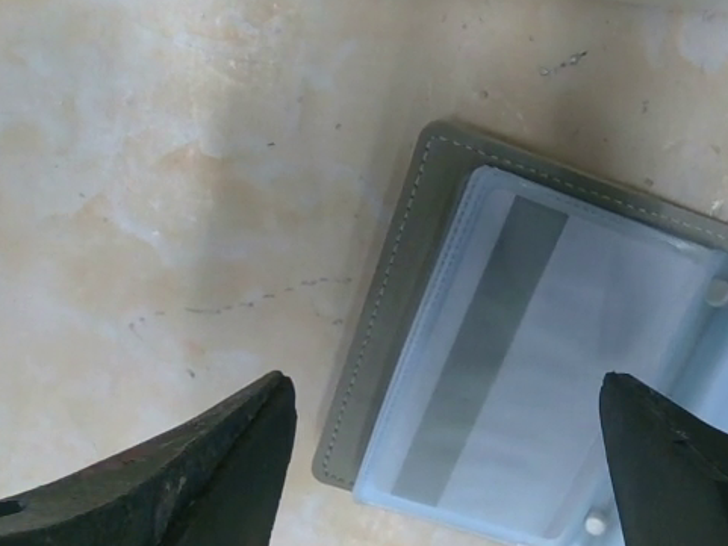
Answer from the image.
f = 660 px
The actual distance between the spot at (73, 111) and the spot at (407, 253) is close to 9.5 cm.
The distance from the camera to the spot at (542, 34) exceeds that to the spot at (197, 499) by 5.0 cm.
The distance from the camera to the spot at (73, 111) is 18.4 cm.
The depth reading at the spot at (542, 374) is 16.7 cm.
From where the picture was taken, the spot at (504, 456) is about 17.6 cm away.
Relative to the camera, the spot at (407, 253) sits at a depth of 16.9 cm.
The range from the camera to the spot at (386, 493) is 18.8 cm.
